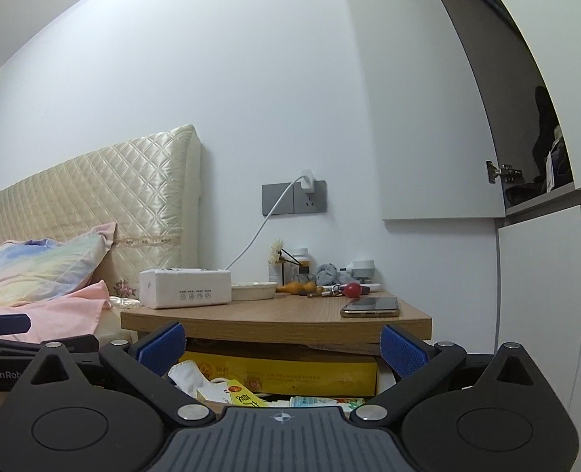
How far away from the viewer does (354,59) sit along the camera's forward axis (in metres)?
0.809

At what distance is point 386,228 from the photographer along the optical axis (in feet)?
2.457

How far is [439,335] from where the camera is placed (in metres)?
0.692

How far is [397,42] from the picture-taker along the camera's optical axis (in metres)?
0.761

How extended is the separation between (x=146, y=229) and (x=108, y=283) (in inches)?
7.68

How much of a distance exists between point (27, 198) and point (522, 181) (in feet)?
5.638

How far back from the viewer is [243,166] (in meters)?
0.840

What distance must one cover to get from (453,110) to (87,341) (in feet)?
2.995

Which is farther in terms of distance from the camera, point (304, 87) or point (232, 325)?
point (304, 87)

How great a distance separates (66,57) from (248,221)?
1.484 meters

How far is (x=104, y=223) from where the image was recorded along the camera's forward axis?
0.754 meters

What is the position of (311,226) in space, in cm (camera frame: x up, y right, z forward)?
(2.4, 5.4, 78.7)

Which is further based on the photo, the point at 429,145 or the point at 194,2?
the point at 194,2

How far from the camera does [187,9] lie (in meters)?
0.958

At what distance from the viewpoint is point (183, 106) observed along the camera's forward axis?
2.951ft

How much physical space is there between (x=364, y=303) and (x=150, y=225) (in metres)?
0.586

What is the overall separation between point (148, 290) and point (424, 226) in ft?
2.128

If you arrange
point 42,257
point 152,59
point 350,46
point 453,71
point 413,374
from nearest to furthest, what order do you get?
point 413,374, point 42,257, point 453,71, point 350,46, point 152,59

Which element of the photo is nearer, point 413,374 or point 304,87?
point 413,374

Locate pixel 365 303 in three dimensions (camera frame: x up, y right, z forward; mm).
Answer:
(-90, 101, 394)

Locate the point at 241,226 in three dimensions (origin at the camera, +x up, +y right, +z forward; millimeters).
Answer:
(26, -134, 824)

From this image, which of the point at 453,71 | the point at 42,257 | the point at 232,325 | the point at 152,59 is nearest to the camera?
the point at 232,325

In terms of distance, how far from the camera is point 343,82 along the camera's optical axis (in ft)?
2.652
